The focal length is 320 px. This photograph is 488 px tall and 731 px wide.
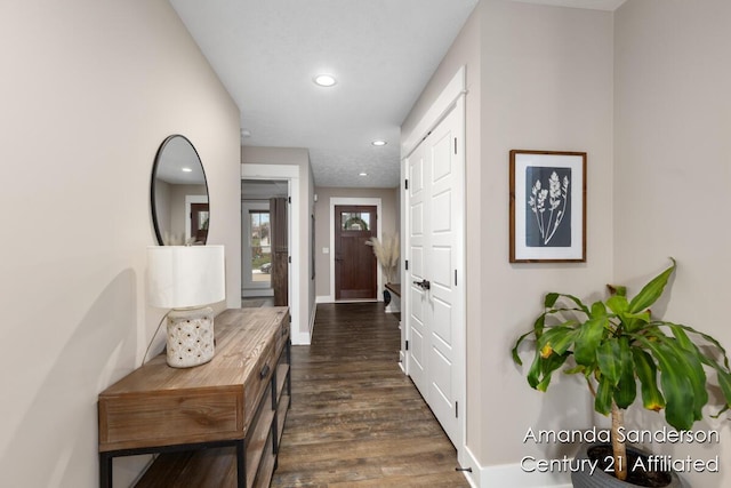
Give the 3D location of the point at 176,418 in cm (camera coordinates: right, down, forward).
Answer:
(-63, 58, 108)

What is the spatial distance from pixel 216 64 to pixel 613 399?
2711mm

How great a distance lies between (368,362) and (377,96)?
8.16 feet

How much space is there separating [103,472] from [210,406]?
0.39 meters

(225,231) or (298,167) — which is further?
(298,167)

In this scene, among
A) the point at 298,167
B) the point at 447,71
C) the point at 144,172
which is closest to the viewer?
the point at 144,172

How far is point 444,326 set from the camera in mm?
2104

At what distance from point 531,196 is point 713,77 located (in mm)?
742

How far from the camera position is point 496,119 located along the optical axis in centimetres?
159

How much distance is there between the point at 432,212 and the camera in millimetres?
2346

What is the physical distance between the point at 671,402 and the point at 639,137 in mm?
1167

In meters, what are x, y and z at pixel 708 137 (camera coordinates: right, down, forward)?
(1.32, -0.41, 1.25)

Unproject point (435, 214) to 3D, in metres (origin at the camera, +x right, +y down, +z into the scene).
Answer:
(0.49, -0.21, 2.27)

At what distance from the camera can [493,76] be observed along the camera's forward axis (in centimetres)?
158

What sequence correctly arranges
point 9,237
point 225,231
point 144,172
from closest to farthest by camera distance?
point 9,237 → point 144,172 → point 225,231

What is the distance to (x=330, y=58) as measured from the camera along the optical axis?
203cm

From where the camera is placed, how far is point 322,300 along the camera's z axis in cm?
664

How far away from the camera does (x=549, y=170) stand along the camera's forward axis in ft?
5.33

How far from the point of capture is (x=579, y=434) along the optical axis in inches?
66.0

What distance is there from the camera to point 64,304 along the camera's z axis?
938 mm

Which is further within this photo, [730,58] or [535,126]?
[535,126]

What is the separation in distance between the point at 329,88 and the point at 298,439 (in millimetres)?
2416
